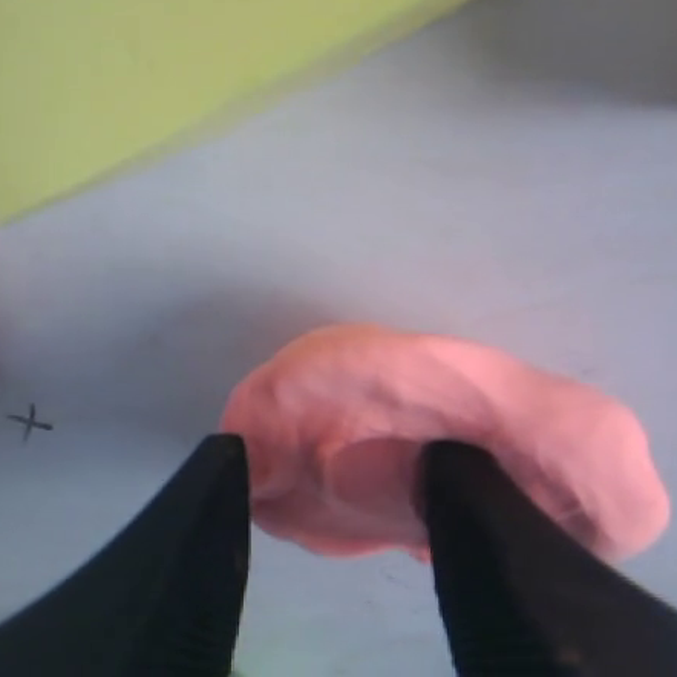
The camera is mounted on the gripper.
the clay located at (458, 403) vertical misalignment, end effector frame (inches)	0.7 up
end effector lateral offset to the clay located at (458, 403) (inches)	0.7 to the right
